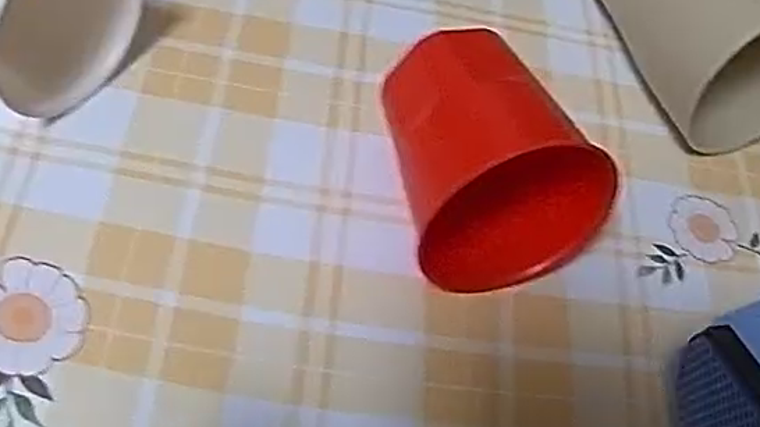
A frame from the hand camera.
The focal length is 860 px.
[request] Which side edge of the image, right or left, would the red cup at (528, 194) reach if pushed sideways along the longest route out?
[reply] Left
[request] If this photo were cropped to just its left half, would most of the red cup survive the crop?
[reply] No
